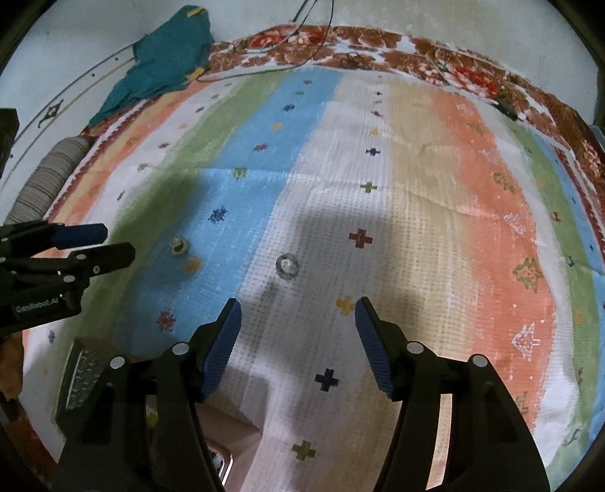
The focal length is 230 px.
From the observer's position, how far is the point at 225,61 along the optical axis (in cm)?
54.6

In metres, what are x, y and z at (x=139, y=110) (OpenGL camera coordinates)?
(-0.478, 0.402, -0.470)

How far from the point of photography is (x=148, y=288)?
0.611 feet

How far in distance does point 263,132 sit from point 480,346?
351mm

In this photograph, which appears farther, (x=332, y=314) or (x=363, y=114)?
(x=363, y=114)

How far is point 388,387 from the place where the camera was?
6.4cm

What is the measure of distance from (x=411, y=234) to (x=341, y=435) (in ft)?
0.554

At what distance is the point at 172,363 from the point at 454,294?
193mm

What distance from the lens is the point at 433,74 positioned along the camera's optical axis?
15.95 inches

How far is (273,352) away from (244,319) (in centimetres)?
3.4

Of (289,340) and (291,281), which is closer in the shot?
(289,340)

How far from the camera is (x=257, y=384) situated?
142mm

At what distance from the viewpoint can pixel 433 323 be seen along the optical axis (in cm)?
15.0

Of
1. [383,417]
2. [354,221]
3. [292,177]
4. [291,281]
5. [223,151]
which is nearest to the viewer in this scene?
[383,417]

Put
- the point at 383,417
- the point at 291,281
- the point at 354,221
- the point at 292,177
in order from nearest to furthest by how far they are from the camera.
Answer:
the point at 383,417
the point at 291,281
the point at 354,221
the point at 292,177

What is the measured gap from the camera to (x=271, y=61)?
19.50 inches

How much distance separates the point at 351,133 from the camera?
272 mm

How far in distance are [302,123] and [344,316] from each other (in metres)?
0.266

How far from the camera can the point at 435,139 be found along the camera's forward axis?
26.3 cm

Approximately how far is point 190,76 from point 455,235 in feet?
2.582

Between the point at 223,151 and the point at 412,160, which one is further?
the point at 223,151

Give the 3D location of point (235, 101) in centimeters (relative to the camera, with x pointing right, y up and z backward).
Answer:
(-12.7, 27.9, -36.8)

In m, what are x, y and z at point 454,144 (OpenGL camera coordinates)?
(0.217, 0.146, -0.256)
